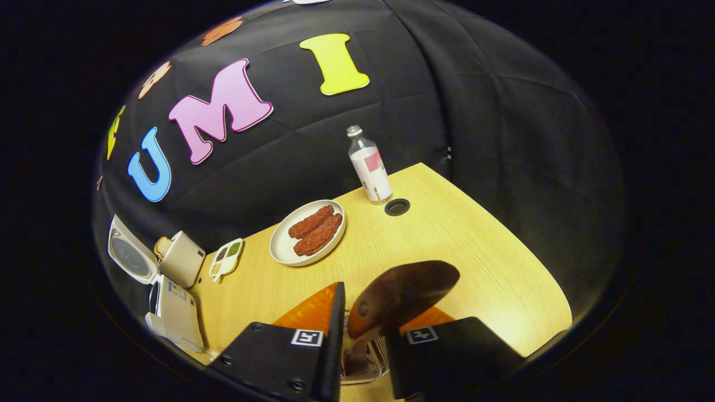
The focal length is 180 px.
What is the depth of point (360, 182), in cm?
67.8
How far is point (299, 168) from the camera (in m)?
0.58
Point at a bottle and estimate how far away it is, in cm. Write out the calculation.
Pixel: (363, 152)
Endpoints: (355, 169), (381, 159)
Span in the image = √((381 - 355)² + (169 - 159)²) = 28 px
Real span ≈ 5.9 cm
Depth = focal length · real span / span in the image = 180 · 5.9 / 28 = 37.9 cm
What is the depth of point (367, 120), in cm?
57.3
